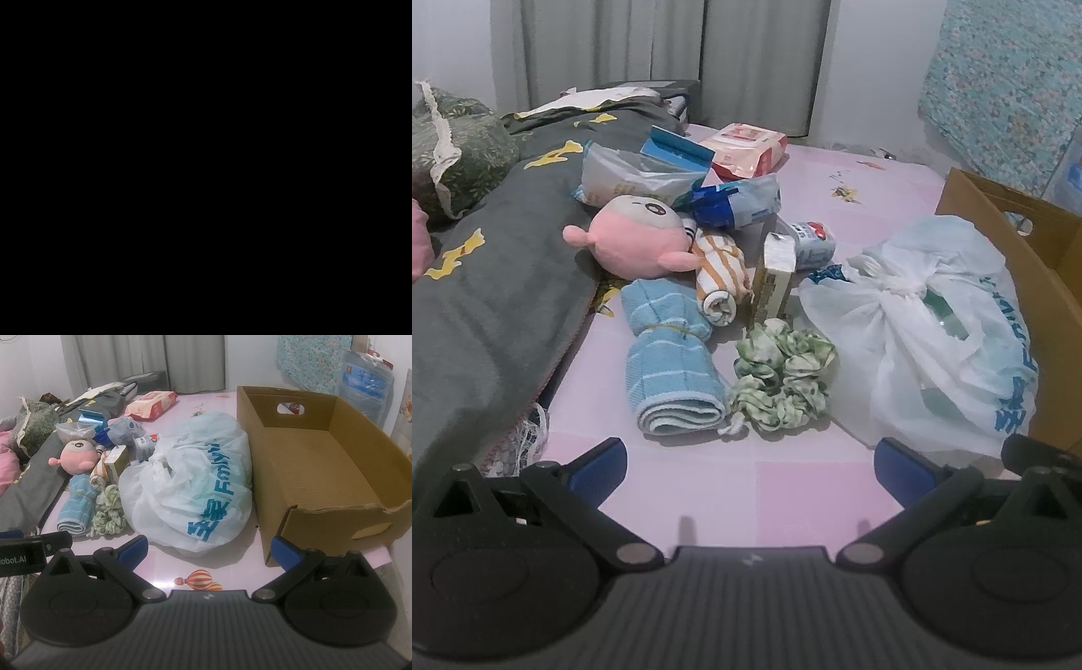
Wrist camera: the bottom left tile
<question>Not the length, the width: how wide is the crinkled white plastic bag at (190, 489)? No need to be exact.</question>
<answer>18 cm</answer>
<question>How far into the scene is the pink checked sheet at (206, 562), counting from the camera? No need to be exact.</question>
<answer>23 cm</answer>
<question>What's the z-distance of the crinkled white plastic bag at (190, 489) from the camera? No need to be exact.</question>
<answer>20 cm</answer>
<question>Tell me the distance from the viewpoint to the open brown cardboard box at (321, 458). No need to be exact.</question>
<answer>36 cm</answer>
